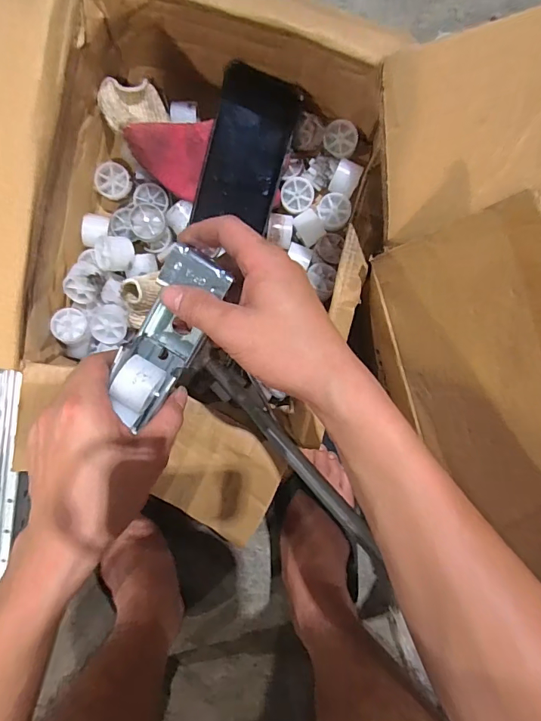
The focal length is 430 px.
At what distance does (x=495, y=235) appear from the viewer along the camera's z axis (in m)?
0.266

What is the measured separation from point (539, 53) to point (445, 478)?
0.292 m

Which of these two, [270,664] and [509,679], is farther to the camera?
[270,664]

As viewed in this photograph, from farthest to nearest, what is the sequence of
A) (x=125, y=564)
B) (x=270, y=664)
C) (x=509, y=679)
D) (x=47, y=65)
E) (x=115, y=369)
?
(x=270, y=664) → (x=125, y=564) → (x=47, y=65) → (x=115, y=369) → (x=509, y=679)

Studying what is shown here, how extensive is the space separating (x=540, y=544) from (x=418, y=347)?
16.0cm

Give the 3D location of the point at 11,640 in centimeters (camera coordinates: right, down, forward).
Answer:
(-14.5, 15.6, 24.1)

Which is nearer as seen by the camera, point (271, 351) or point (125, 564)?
point (271, 351)

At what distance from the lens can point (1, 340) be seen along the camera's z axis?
36.3 centimetres

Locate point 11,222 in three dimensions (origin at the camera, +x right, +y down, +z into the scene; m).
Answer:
(-0.206, -0.110, 0.344)

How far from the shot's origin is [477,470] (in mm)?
327

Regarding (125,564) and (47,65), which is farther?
(125,564)

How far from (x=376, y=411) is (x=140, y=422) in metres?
0.167

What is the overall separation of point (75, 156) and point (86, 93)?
0.182 ft

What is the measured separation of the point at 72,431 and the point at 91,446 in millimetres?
15

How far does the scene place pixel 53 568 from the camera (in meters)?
0.246

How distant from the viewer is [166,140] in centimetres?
39.9

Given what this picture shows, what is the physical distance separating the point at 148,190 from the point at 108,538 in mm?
343

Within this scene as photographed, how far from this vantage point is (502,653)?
0.204 m

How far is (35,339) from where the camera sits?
39.3 cm

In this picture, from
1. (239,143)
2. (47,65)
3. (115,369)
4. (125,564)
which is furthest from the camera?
(125,564)

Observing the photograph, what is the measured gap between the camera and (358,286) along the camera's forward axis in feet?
1.242

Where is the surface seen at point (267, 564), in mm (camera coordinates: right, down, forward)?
(-4, 255, 541)

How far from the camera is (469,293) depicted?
0.292 m
